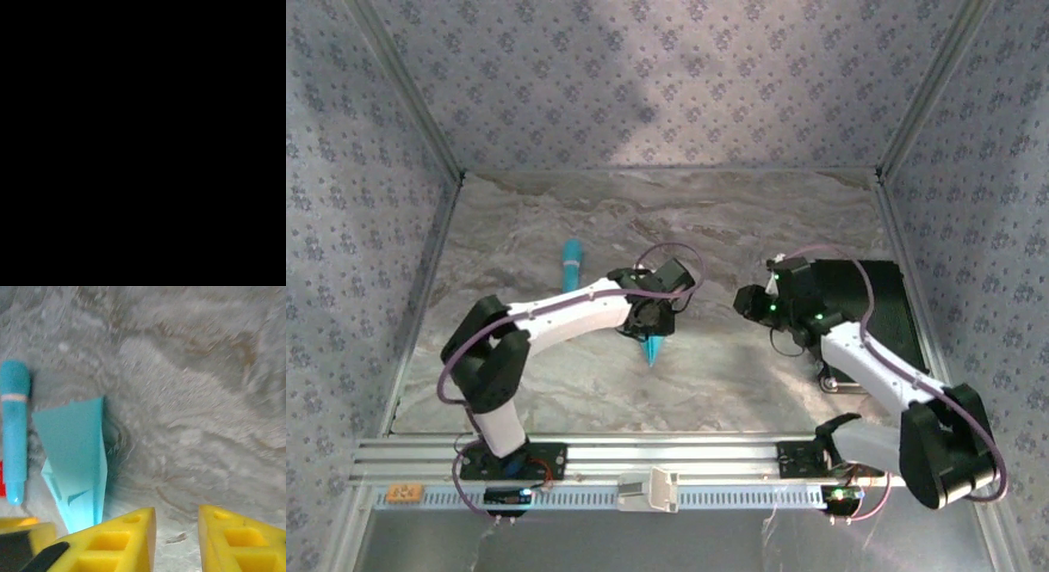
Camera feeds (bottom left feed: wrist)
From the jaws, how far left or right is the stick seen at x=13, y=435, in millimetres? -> Left: 257 millimetres
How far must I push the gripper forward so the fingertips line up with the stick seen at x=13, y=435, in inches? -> 10.2 inches
